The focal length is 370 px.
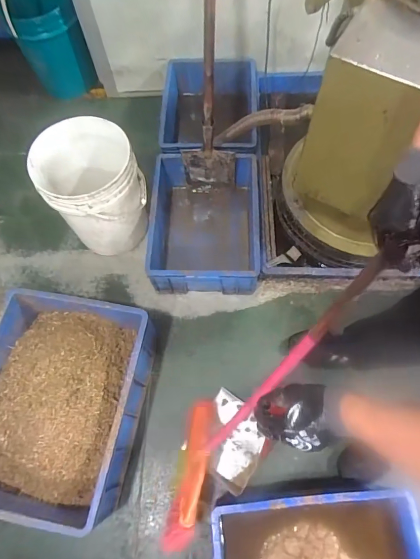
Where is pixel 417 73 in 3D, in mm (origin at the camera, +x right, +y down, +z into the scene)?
(323, -322, 571)

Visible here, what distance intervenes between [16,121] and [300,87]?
125.7cm

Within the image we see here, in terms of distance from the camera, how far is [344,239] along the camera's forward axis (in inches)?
44.53

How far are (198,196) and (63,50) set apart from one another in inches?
31.39

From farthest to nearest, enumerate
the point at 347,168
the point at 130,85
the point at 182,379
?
the point at 130,85 → the point at 182,379 → the point at 347,168

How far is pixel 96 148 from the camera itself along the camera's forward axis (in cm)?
116.5

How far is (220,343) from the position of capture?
1.169 meters

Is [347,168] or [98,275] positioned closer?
[347,168]

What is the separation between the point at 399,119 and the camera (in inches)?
25.09

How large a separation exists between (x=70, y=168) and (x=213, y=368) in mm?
799

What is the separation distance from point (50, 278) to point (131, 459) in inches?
26.61

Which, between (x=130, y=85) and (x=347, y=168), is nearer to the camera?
(x=347, y=168)

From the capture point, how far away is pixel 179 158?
131.8cm

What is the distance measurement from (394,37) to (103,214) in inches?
31.78

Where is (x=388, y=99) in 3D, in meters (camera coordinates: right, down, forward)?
(0.303, -0.304, 0.620)

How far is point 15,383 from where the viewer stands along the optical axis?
3.014 feet

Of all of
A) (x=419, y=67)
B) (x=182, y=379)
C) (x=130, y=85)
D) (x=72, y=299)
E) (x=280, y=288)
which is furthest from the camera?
(x=130, y=85)

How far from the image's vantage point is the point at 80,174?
1246 mm

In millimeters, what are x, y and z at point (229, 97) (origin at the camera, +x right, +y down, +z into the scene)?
(87, -809, 1629)

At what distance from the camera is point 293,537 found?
34.70 inches

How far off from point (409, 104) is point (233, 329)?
0.788m

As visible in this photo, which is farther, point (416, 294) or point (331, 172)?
point (331, 172)

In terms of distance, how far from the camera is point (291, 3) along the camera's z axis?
4.392 ft
